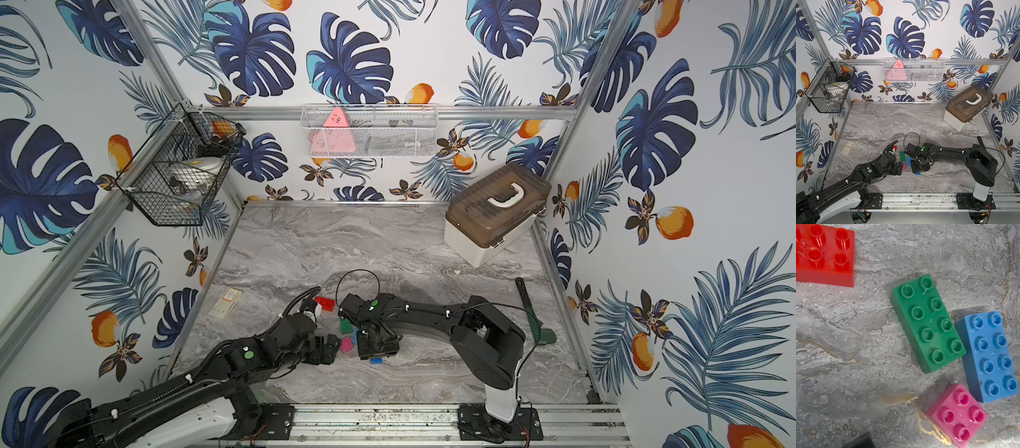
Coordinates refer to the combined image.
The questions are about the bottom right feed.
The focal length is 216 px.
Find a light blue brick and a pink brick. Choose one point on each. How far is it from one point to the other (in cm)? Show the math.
Light blue brick: pixel (989, 355), depth ≈ 16.7 cm
Pink brick: pixel (958, 415), depth ≈ 15.3 cm
Offset across the image ≈ 4.8 cm
Depth offset = 16.7 − 15.3 = 1.4 cm
Total distance = √(offset across the image² + depth offset²) = √(4.8² + 1.4²) = 5.0 cm
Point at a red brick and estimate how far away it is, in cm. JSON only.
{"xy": [802, 250], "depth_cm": 14.4}
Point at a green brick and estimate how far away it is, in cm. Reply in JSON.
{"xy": [927, 324], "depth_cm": 15.7}
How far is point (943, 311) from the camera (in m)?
0.162
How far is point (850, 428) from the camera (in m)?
0.152
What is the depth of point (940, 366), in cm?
15.5
